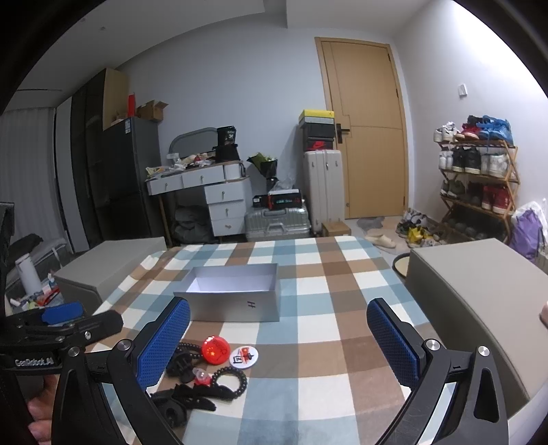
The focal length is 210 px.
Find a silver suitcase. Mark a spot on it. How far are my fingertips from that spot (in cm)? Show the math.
Where the fingertips would meet: pixel (281, 296), depth ~ 12.9 cm
Silver suitcase: pixel (265, 224), depth ~ 153.3 cm
Ahead = object depth - fingertip depth = 153.3 - 12.9 = 140.4 cm
Right of the fingertips ~ -10.5 cm
Down from the fingertips ~ -13.2 cm
Total distance = sqrt(ahead**2 + right**2 + down**2) = sqrt(140.4**2 + (-10.5)**2 + (-13.2)**2) = 141.4 cm
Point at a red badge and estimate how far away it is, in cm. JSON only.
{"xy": [215, 348], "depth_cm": 26.0}
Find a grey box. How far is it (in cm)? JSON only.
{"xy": [236, 294], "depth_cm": 31.7}
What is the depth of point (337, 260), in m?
0.516
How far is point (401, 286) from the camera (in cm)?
37.2
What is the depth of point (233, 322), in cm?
33.9
